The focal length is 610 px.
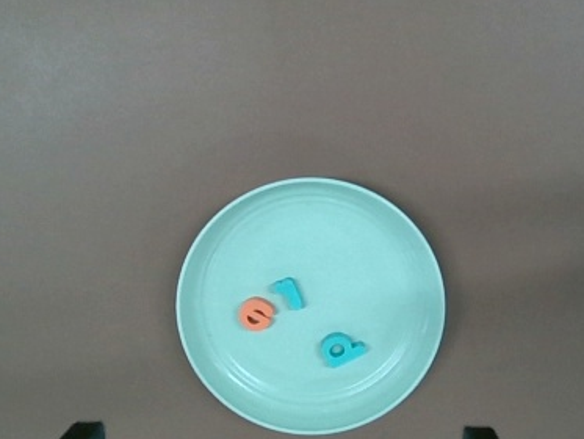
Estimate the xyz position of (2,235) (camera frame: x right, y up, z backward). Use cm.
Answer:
(-22.4, -1.3, -48.2)

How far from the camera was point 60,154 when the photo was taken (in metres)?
0.467

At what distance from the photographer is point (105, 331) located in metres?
0.491

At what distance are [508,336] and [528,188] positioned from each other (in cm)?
11.7

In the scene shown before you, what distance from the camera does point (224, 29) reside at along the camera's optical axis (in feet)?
1.445

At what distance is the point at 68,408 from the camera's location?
505 mm

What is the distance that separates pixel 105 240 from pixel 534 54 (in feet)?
1.149

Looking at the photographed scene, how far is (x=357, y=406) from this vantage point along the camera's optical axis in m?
0.471

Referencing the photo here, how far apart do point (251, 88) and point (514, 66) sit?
19.2cm

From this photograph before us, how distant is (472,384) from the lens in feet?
1.559

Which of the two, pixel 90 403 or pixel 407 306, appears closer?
pixel 407 306

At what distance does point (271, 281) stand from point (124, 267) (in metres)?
0.115

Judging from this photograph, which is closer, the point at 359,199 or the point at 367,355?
the point at 359,199

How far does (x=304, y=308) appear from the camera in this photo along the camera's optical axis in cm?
47.1

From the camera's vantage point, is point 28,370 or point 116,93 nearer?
point 116,93

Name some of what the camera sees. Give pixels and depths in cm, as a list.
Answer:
- green plate [218, 359]: 47.7 cm

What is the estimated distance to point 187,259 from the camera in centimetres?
44.3

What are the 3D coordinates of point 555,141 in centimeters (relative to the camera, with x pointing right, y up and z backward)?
(19.5, 5.8, -43.7)
